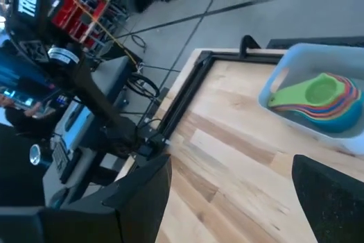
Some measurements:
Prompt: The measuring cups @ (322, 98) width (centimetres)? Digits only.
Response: 7.9

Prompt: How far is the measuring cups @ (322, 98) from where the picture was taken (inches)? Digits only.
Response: 13.7

